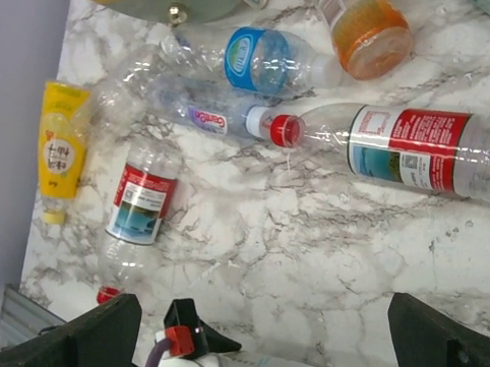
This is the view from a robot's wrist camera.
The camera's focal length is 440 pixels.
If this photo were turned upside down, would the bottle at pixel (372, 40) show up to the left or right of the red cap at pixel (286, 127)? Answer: left
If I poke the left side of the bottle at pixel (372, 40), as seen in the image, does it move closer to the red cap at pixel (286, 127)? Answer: no
